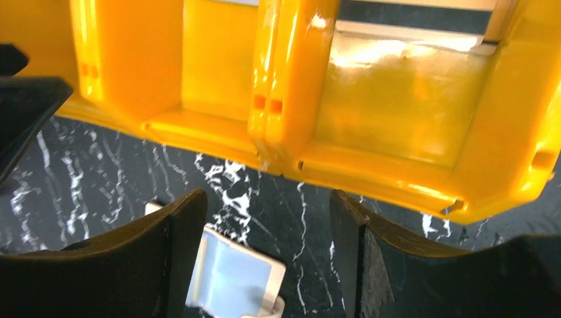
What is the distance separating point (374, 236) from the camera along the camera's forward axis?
0.082 meters

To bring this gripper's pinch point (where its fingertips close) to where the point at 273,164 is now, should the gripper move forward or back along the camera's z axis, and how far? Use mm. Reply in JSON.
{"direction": "forward", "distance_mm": 38}

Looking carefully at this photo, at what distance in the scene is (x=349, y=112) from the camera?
20.5cm

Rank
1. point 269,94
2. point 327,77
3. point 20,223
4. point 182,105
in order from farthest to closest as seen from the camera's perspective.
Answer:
1. point 20,223
2. point 182,105
3. point 327,77
4. point 269,94

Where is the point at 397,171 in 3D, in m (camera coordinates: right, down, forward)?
(0.073, 0.006, 0.180)

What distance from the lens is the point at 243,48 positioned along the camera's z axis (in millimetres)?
218

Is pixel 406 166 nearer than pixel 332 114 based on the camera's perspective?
Yes

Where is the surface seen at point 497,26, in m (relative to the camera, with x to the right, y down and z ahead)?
(0.123, -0.077, 0.161)

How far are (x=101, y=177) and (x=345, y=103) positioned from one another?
0.916 feet

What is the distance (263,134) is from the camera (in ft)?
0.486

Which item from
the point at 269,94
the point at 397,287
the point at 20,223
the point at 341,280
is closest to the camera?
the point at 397,287

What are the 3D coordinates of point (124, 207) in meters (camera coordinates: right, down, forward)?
(-0.176, 0.051, 0.320)

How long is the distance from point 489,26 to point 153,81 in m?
0.222

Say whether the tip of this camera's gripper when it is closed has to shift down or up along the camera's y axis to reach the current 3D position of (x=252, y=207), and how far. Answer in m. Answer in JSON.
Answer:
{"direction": "down", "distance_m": 0.024}

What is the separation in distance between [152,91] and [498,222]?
26.3 cm

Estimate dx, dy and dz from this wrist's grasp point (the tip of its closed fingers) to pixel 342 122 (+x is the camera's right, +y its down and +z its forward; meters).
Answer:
(0.052, -0.046, 0.060)

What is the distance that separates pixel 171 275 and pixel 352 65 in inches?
6.58

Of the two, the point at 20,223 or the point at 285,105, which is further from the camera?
the point at 20,223

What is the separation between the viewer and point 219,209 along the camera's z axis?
27.4 cm

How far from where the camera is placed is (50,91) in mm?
168

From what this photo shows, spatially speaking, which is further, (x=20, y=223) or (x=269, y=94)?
(x=20, y=223)

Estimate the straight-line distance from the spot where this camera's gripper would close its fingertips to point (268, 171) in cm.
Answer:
5.4

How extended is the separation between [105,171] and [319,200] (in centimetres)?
24.0

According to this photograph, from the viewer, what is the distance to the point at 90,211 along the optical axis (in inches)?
13.57

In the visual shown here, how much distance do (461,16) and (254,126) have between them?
0.454 ft

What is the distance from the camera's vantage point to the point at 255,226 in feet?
0.871

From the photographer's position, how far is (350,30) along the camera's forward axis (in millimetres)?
189
